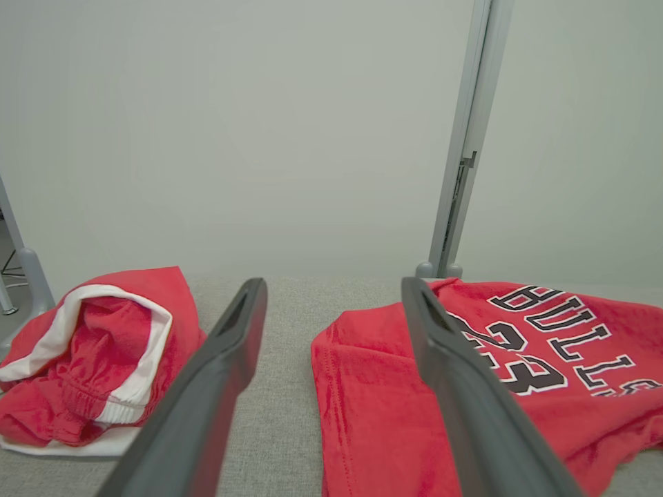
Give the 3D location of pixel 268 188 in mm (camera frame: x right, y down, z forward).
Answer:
(-133, -126, 729)

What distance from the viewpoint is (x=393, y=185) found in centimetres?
73.0

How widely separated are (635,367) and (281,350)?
0.31 metres

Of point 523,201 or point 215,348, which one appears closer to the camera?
point 215,348

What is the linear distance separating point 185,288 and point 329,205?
46.3cm

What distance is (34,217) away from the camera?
0.75 metres

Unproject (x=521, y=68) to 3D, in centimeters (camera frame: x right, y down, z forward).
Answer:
(37.0, -34.9, 63.5)

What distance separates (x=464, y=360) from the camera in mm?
71

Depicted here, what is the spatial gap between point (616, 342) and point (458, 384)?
0.34 metres

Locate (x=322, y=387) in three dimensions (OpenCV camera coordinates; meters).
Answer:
(-0.007, 0.104, 0.257)

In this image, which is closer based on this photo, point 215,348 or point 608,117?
point 215,348

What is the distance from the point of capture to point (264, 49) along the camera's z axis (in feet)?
2.02

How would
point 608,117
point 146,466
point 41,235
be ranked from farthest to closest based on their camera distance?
point 41,235 > point 608,117 > point 146,466

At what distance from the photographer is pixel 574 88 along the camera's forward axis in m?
0.65

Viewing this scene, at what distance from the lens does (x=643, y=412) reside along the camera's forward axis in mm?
230

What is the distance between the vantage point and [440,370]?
0.07m

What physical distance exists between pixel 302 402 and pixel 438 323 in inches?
8.15

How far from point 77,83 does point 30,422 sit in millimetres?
657

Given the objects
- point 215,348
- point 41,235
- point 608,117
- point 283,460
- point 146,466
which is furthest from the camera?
point 41,235

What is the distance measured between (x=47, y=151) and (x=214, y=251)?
385mm

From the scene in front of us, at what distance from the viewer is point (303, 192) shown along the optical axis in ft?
2.41

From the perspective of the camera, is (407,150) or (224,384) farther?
(407,150)

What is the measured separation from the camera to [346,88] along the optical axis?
2.129 feet
